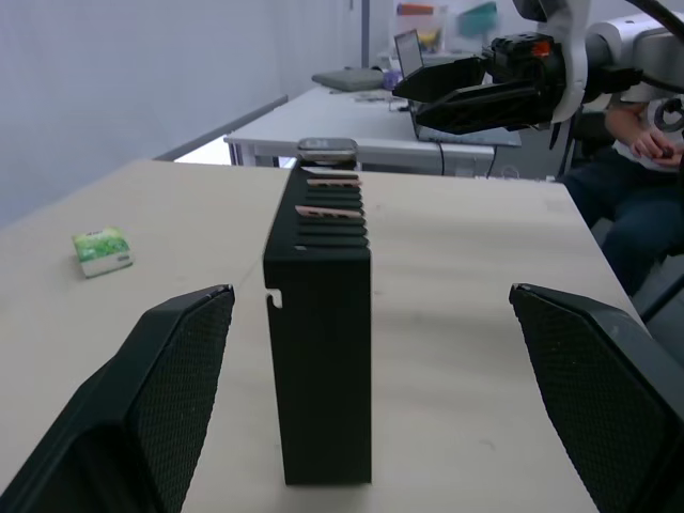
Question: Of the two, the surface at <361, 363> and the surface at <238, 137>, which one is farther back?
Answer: surface at <238, 137>

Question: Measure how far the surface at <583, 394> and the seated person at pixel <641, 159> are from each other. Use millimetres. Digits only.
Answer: 1210

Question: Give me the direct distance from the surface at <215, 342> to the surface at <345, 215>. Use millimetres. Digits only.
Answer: 111

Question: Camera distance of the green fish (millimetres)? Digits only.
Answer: No green fish visible

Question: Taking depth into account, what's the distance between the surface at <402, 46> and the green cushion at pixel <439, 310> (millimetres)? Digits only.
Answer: Green cushion not found

